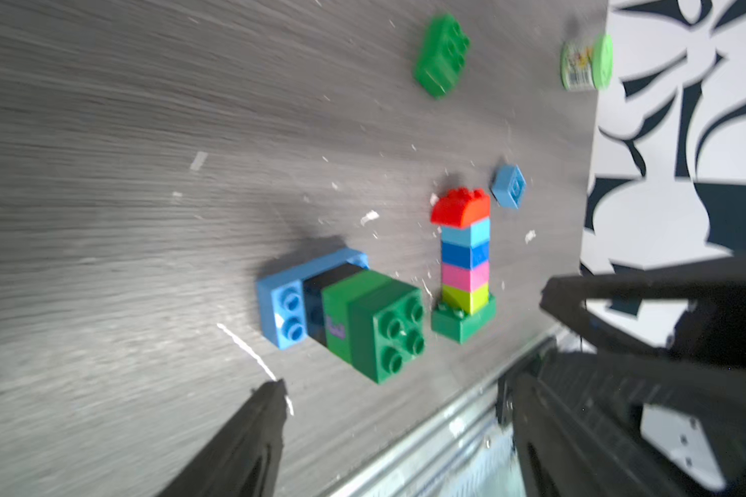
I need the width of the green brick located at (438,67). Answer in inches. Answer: 1.3 in.
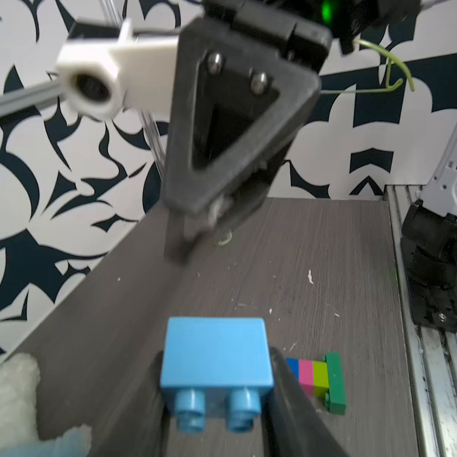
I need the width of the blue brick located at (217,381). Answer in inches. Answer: 1.2 in.
